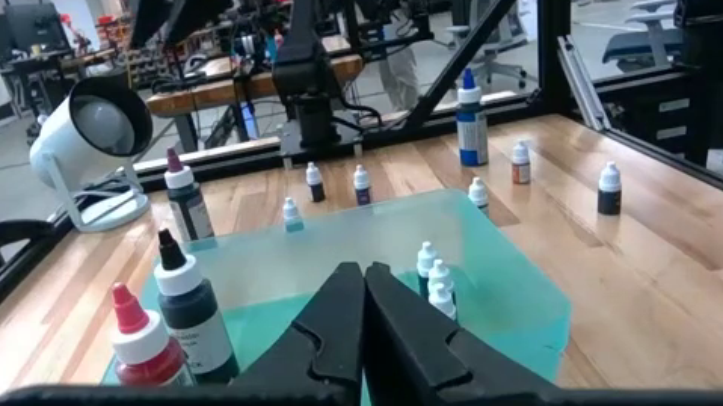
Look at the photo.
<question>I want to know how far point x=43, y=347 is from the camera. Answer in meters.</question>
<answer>That's 0.42m.</answer>
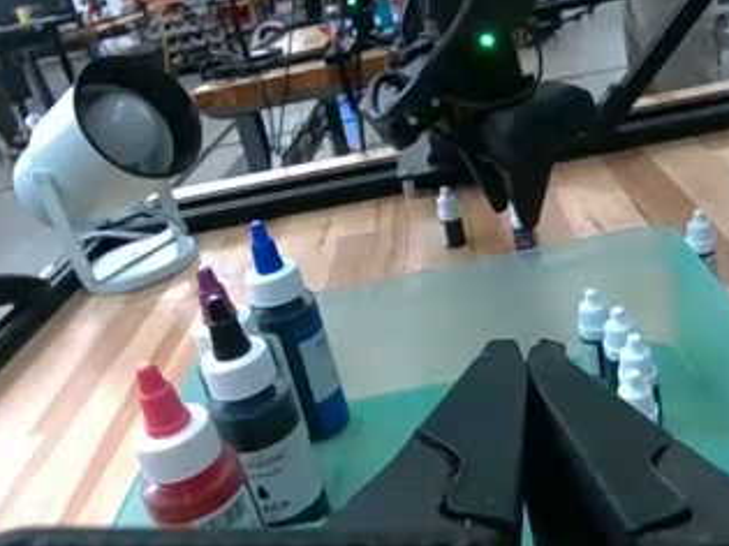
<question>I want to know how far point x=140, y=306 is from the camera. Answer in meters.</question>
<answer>That's 0.67m.</answer>
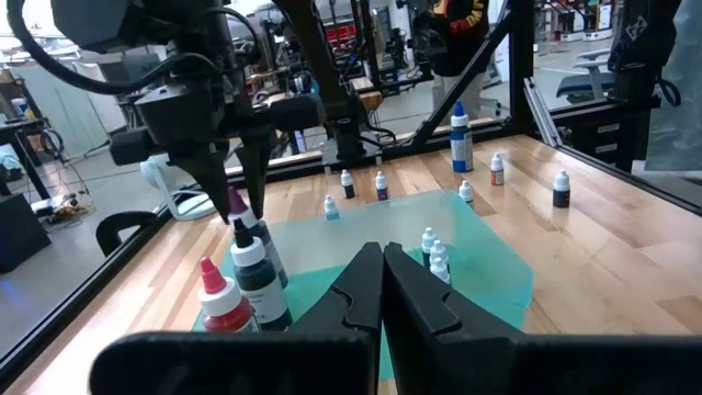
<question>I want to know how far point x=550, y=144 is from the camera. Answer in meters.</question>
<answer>That's 0.67m.</answer>
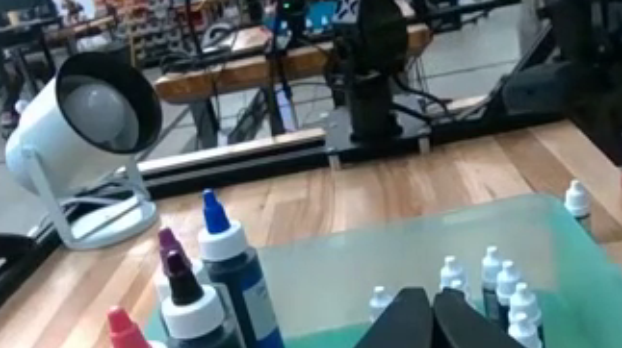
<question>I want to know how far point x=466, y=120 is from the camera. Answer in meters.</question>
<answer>That's 0.77m.</answer>
